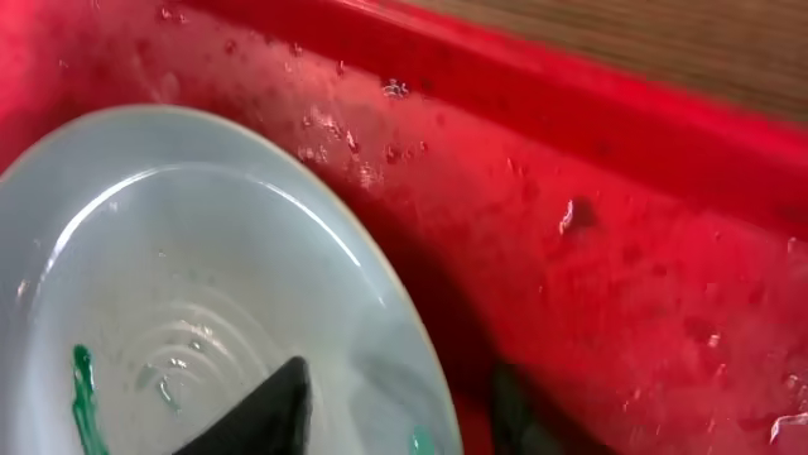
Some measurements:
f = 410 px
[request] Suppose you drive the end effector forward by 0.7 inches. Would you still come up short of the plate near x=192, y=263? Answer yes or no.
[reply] Yes.
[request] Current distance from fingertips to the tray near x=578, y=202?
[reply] Approx. 2 inches.
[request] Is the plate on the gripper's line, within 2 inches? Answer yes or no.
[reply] No.
